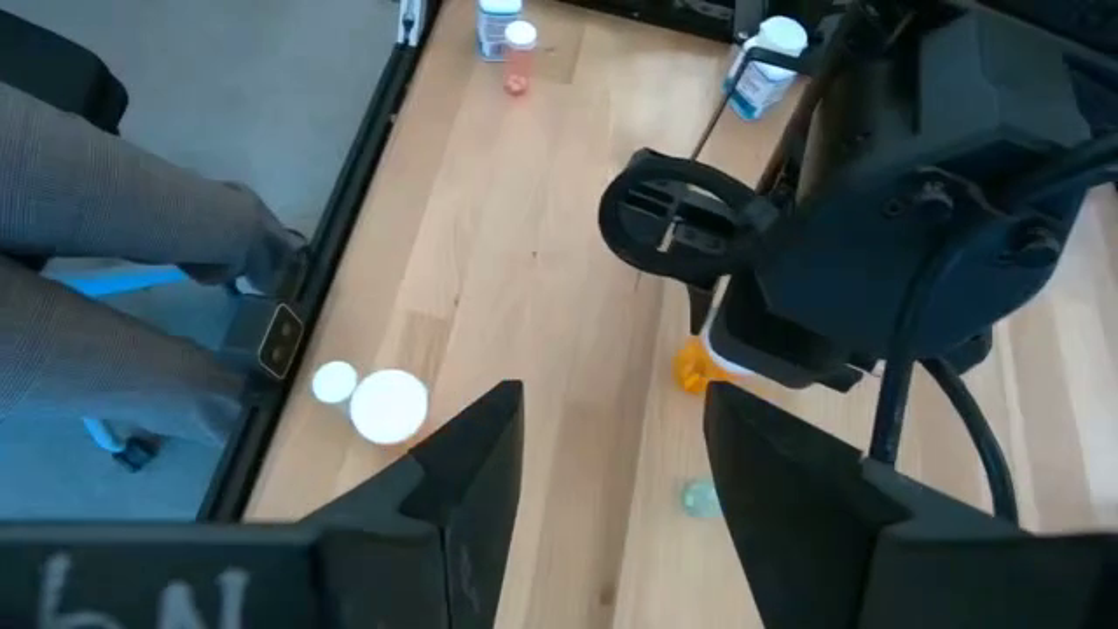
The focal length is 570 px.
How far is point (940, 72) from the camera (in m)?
0.138
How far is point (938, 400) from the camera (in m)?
0.464
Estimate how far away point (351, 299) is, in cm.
43.6
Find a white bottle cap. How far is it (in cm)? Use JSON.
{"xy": [390, 395], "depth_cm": 34.4}
